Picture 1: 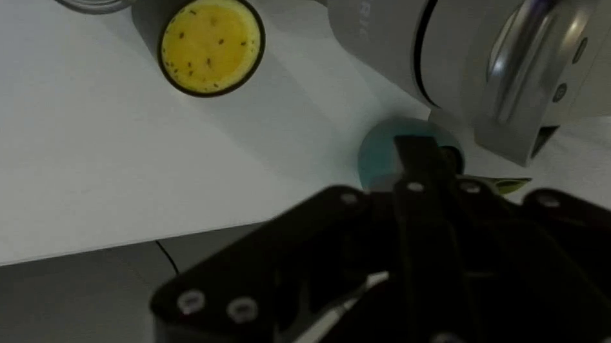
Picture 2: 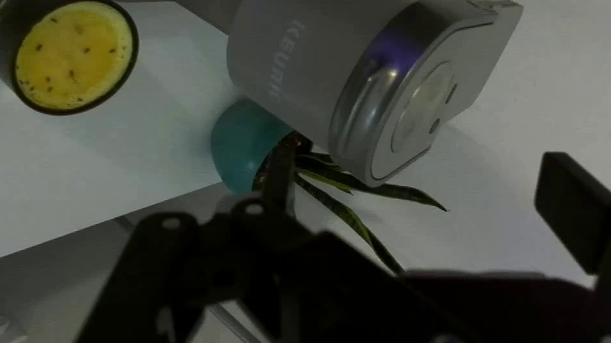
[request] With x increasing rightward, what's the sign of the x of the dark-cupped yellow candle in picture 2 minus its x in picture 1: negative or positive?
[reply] negative
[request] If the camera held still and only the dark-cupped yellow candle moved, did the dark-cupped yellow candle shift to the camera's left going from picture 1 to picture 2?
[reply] yes
